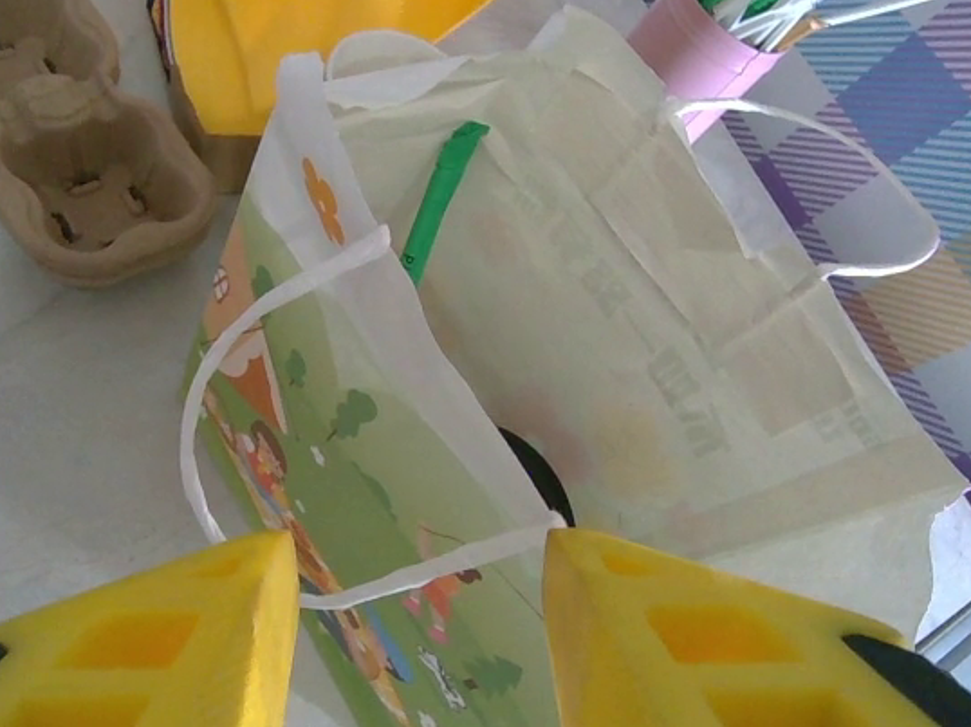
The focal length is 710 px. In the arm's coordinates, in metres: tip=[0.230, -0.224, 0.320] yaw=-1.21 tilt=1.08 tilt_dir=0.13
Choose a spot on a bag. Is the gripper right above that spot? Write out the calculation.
Bag: pixel (663, 341)
Where the gripper would land: (164, 702)
Offset right in the image ≈ 0.149 m
Offset up in the image ≈ 0.118 m
Image right, in the arm's axes = (cos(yaw), sin(yaw)) = (cos(-1.21), sin(-1.21)) = (0.353, -0.936)
Image up, in the arm's axes = (-sin(yaw), cos(yaw)) = (0.936, 0.353)
Move = offset right × image right + offset up × image up = 0.149 × (0.353, -0.936) + 0.118 × (0.936, 0.353) = (0.163, -0.098) m
Goal = tip + move = (0.230, -0.224) + (0.163, -0.098) = (0.393, -0.322) m
Distance to move = √(0.163² + (-0.098)²) = 0.190 m
Lined up (within 0.02 m)? 0.190 ≥ 0.02, so no
